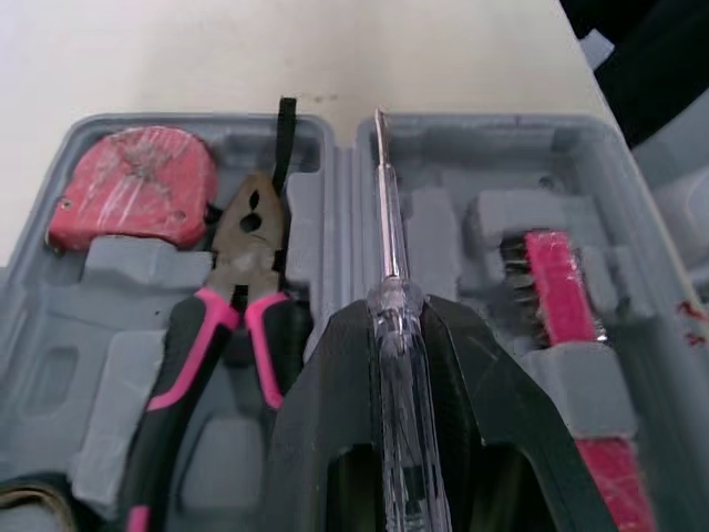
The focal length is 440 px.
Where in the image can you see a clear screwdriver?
(387, 222)

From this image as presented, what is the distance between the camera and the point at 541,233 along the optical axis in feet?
0.54

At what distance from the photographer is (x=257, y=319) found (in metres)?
0.15

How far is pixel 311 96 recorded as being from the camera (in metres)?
0.23

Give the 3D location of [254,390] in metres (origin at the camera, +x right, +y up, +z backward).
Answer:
(-0.034, -0.040, -0.145)

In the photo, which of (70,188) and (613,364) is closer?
(613,364)

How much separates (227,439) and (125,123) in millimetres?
146

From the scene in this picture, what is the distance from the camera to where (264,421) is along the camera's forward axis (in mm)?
139

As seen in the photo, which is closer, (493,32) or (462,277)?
(462,277)

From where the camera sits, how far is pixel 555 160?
0.19 m

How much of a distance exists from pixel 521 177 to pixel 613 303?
2.64 inches

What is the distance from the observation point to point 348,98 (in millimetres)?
228

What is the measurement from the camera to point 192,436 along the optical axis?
0.14 meters

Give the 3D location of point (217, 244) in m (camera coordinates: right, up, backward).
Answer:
(-0.052, 0.010, -0.162)

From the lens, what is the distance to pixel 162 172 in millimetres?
177

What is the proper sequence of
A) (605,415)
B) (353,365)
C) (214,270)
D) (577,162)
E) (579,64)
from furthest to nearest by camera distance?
1. (579,64)
2. (577,162)
3. (214,270)
4. (605,415)
5. (353,365)

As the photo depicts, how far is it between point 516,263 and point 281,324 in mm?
89

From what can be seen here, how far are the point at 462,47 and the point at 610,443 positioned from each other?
0.22 metres
